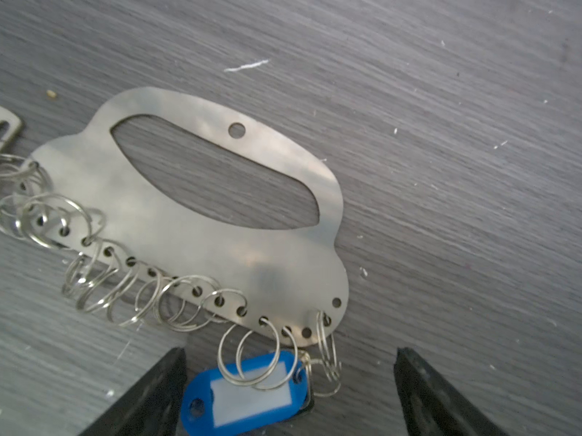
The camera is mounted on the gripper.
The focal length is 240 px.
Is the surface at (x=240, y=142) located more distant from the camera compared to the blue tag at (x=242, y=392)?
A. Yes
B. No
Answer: A
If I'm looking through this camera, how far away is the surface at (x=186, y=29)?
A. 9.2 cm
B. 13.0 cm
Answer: B
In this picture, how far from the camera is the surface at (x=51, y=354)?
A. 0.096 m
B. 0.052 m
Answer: A
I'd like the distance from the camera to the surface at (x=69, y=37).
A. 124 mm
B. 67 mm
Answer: A
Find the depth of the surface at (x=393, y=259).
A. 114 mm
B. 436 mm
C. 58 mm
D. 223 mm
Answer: A
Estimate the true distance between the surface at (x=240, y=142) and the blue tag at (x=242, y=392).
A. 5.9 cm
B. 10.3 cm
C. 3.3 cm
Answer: B
